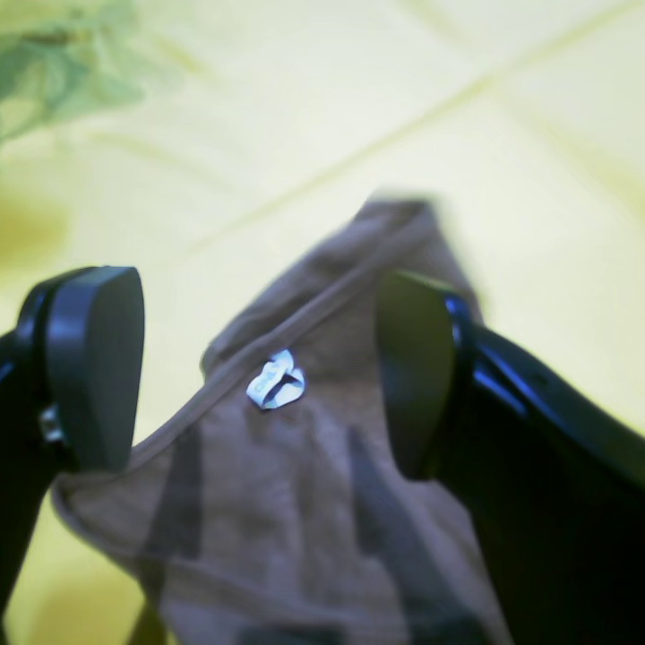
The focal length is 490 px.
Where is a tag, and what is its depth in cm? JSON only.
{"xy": [277, 386], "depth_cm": 24.9}
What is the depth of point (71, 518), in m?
0.242
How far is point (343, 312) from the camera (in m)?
0.261
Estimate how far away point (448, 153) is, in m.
0.298
